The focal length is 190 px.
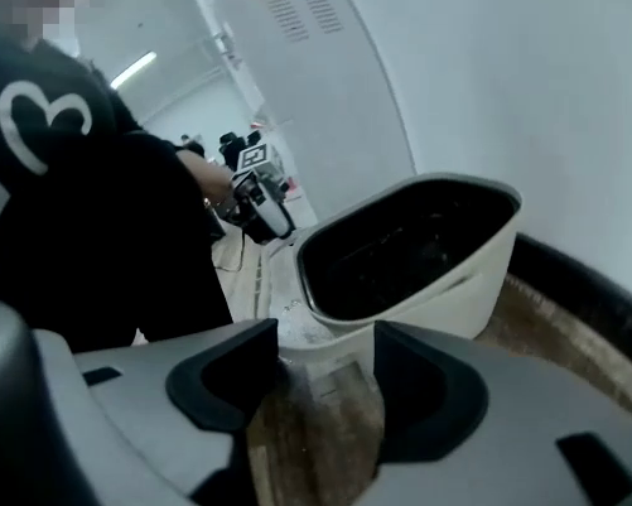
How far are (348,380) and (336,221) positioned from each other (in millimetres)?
273

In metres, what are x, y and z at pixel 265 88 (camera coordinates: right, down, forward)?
(-0.105, -0.319, 0.292)

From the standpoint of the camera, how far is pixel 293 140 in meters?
0.35

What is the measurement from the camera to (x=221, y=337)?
0.07 metres

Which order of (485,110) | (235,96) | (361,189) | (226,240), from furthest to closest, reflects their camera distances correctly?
(235,96) > (226,240) > (361,189) > (485,110)

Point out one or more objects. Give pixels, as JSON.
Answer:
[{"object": "container", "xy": [428, 280]}]

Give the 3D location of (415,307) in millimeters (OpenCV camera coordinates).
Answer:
(72, 41, 128)

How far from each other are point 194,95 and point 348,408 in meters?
5.55

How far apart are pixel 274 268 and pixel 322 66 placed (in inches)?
25.38

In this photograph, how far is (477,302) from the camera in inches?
6.81

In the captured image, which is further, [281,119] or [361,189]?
[361,189]

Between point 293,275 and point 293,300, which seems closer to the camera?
point 293,300

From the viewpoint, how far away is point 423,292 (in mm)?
123

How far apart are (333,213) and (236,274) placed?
1.881ft

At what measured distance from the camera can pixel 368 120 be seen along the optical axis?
14.19 inches

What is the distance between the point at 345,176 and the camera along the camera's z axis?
1.351 ft

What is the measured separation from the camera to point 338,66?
0.955 ft

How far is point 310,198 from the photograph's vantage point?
0.42m
